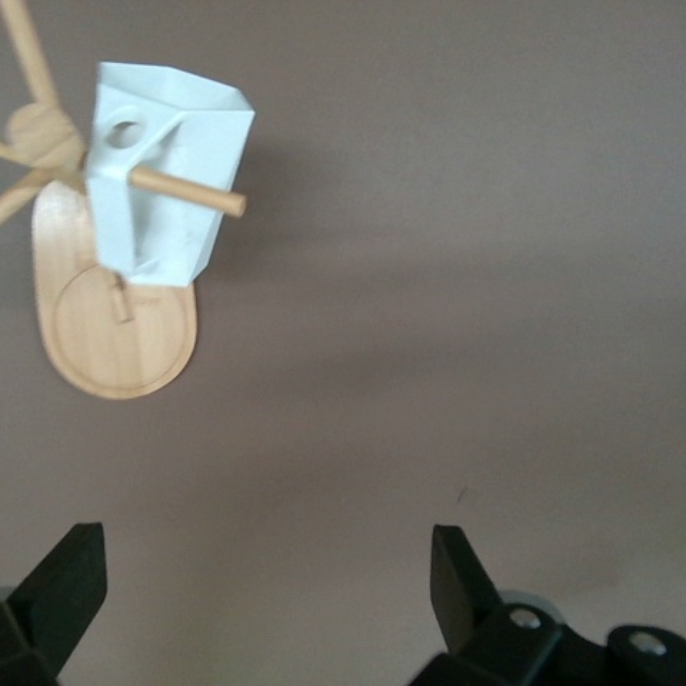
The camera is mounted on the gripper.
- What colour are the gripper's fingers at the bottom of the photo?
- The gripper's fingers are black.
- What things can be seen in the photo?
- A faceted cup, a peg stand, two gripper fingers and a plain surface
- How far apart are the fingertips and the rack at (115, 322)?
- 0.388 m.
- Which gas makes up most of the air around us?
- Nitrogen
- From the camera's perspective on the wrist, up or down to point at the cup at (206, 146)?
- Up.
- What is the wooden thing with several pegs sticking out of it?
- It looks like a wooden rack for hanging cups or mugs.
